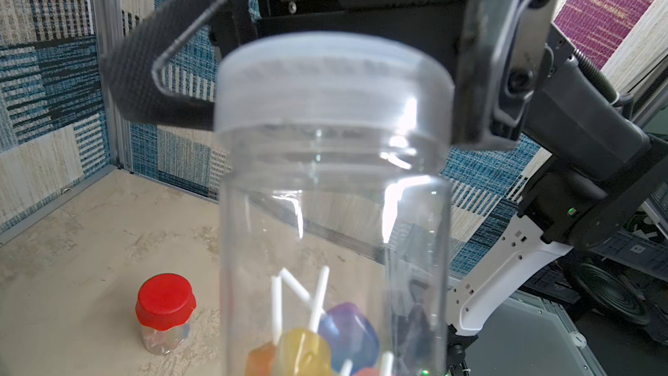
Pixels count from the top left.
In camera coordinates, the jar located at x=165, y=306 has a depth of 0.387 m.
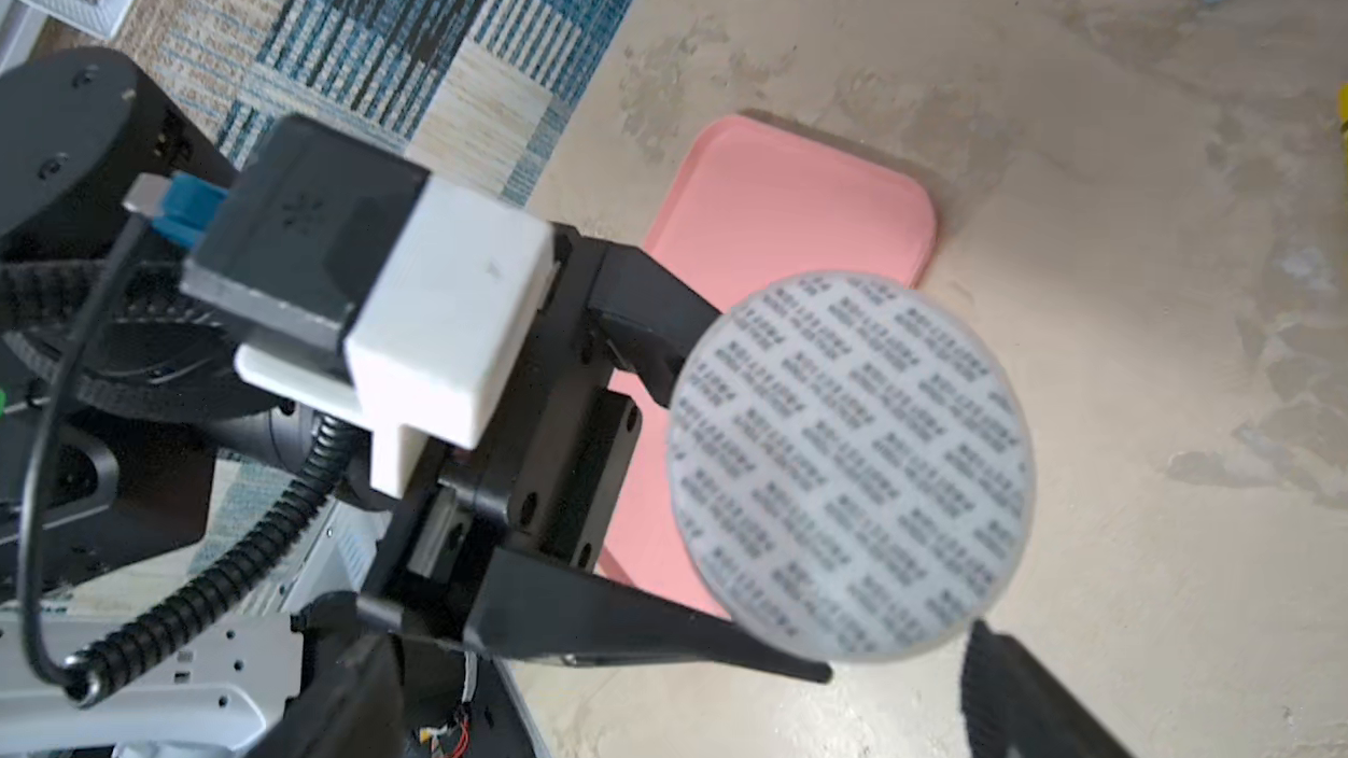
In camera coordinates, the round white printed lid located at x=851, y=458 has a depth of 0.107 m.
